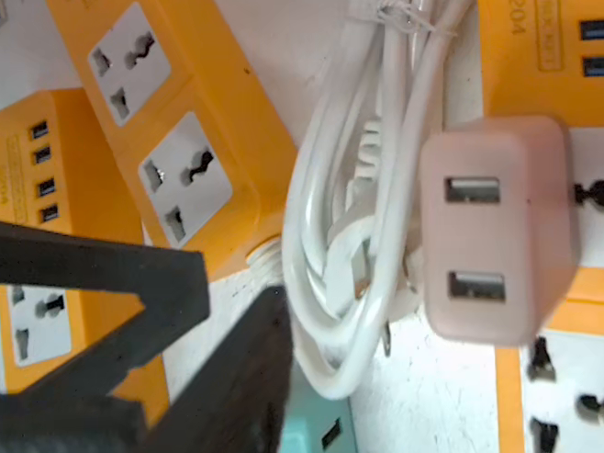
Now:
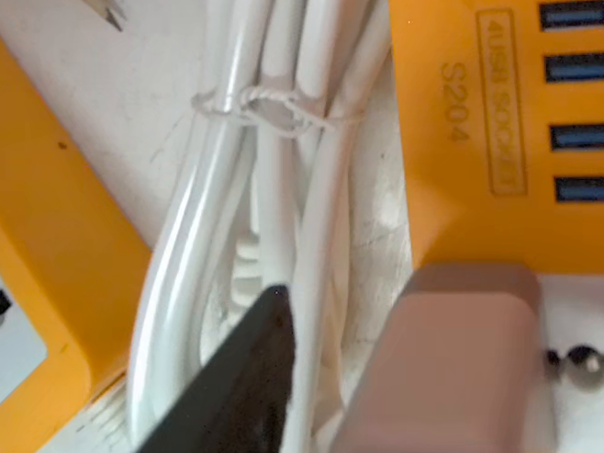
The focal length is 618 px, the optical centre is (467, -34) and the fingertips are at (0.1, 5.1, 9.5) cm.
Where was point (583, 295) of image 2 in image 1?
[601, 143]
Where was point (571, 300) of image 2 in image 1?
[593, 146]
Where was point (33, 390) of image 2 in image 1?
[220, 220]
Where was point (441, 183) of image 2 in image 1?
[505, 63]
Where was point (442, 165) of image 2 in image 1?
[506, 51]
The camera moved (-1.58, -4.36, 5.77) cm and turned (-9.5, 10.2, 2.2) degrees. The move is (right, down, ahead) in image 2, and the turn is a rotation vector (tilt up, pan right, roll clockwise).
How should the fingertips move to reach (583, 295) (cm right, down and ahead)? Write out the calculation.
Same point in image 1: (601, 143)
Lens distortion: small
With the camera's turn undone = (601, 143) rotated by (9.5, -10.2, -2.2) degrees = (491, 30)
Shift in y = 30 - 295 = -265 px
Pixels from centre = 30 - (-34) = 64 px
Depth = (focal length * move down - pixels from centre * move ahead) / shift = (618 * (-4.36) - 64 * 5.77) / (-265) = (-2694.48 - 369.28) / (-265) = -3063.76 / (-265) = 11.6 cm
Right of the camera ~ 2.2 cm
Down from the camera ~ 5.7 cm
Offset = (right, down, depth) - fingertips = (2.2, 5.7, 11.6) - (0.1, 5.1, 9.5) = (2.1, 0.6, 2.1) cm
Between the fingers? no
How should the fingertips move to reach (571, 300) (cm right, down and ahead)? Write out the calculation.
Same point in image 1: (593, 146)
Lens distortion: small
With the camera's turn undone = (593, 146) rotated by (9.5, -10.2, -2.2) degrees = (483, 34)
Shift in y = 34 - 300 = -266 px
Pixels from centre = 34 - (-34) = 68 px
Depth = (focal length * move down - pixels from centre * move ahead) / shift = (618 * (-4.36) - 68 * 5.77) / (-266) = (-2694.48 - 392.36) / (-266) = -3086.84 / (-266) = 11.6 cm
Right of the camera ~ 2.0 cm
Down from the camera ~ 5.8 cm
Offset = (right, down, depth) - fingertips = (2.0, 5.8, 11.6) - (0.1, 5.1, 9.5) = (1.9, 0.7, 2.1) cm
Between the fingers? no
